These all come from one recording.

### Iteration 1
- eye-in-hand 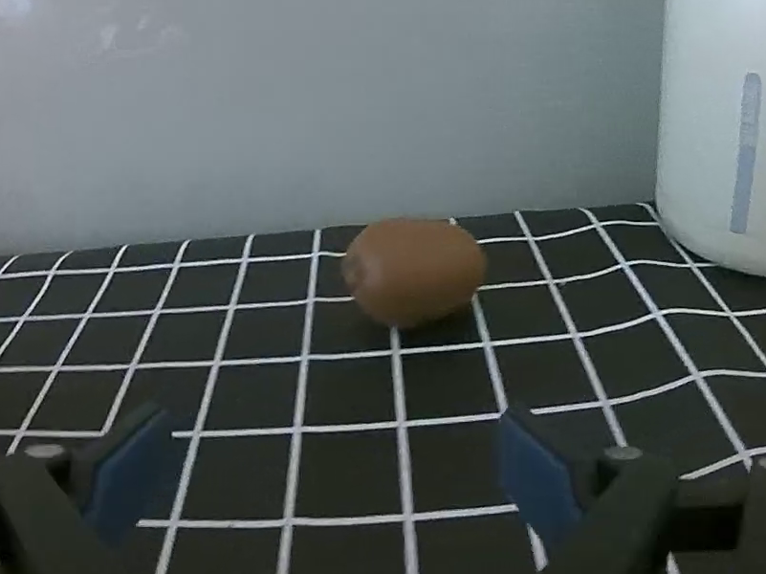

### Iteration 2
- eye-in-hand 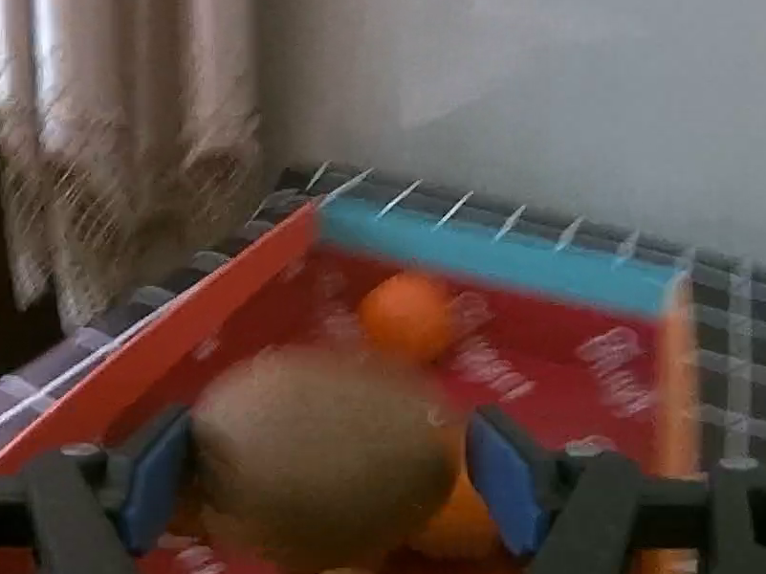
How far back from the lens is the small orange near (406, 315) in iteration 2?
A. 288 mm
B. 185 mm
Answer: A
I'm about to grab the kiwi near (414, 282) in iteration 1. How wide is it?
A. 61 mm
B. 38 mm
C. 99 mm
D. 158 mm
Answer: A
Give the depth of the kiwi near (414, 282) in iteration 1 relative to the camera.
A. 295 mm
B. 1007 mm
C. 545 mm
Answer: A
